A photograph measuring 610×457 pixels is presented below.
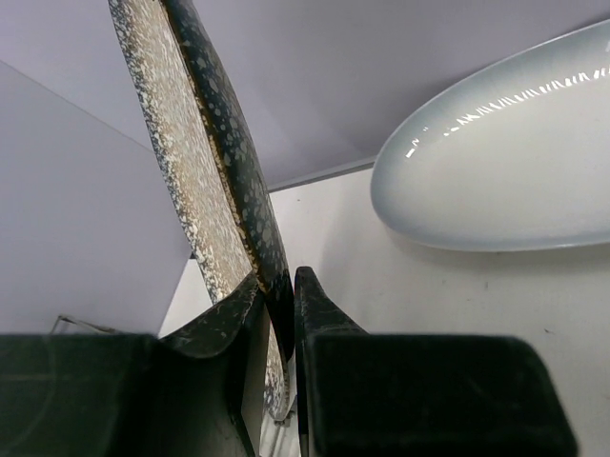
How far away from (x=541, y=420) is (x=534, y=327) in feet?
0.94

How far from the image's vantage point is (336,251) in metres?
0.45

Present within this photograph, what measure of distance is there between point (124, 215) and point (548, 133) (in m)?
0.64

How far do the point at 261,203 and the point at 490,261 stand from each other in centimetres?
25.7

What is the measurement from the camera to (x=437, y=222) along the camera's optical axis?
350 mm

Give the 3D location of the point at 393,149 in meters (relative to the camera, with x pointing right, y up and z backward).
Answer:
(0.105, 0.092, -0.412)

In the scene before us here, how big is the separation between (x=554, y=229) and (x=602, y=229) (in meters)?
0.03

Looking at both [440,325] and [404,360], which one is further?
[440,325]

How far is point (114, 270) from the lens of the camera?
0.65 m

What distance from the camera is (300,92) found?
18.11 inches

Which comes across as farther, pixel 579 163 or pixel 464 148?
pixel 464 148

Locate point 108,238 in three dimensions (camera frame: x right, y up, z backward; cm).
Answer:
(-33.1, -1.1, -64.9)

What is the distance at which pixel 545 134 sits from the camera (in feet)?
1.04

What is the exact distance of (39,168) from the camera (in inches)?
23.11

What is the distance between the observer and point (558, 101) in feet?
1.05

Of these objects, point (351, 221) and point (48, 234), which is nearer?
point (351, 221)

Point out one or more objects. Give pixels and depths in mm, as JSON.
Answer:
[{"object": "plate", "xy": [200, 171], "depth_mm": 183}]

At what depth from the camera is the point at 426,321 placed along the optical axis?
0.33 m
